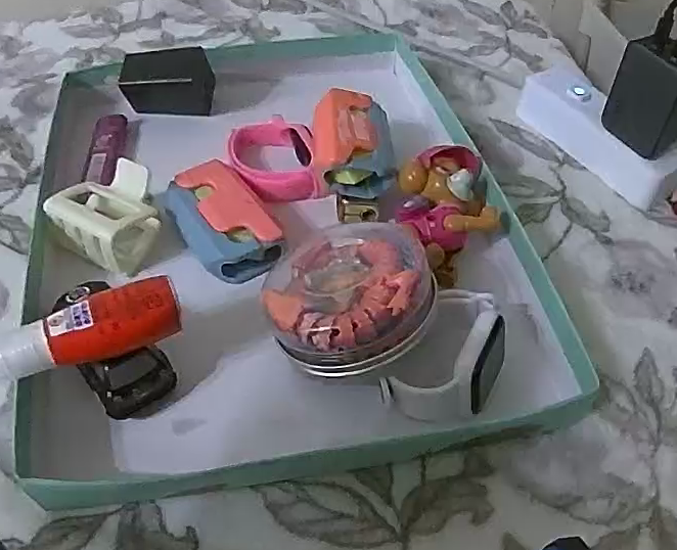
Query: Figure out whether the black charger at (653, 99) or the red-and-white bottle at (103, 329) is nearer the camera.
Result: The red-and-white bottle, I think.
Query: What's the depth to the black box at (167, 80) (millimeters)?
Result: It's 349mm away.
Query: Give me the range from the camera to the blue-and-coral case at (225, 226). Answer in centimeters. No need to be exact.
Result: About 29cm.
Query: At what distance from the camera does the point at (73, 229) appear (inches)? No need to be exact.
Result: 11in, roughly.
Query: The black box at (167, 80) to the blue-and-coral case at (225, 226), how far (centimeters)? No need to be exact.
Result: Roughly 12cm.
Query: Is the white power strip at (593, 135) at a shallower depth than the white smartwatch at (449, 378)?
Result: no
